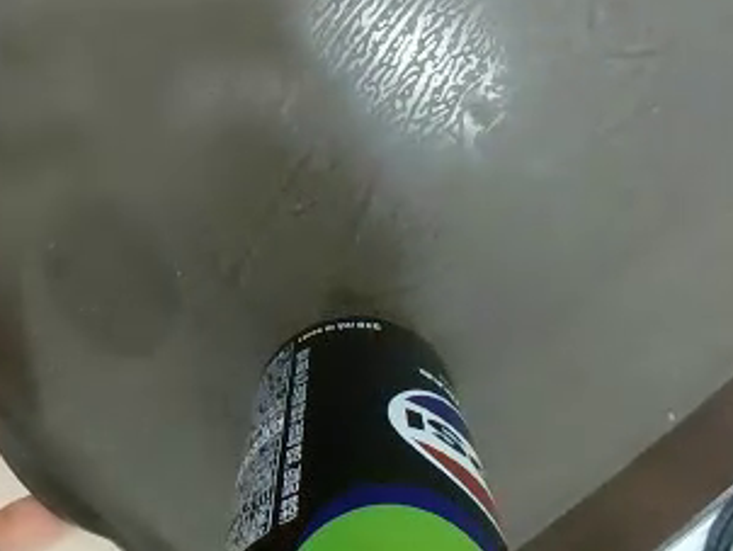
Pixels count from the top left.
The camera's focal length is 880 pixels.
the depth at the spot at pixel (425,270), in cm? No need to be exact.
About 27 cm

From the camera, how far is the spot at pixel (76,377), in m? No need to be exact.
About 0.27 m

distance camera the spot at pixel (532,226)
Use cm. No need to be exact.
About 27 cm

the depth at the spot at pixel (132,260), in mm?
About 260 mm

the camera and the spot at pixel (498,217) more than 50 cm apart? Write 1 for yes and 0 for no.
0

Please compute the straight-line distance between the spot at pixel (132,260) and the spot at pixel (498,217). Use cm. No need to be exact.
About 11 cm

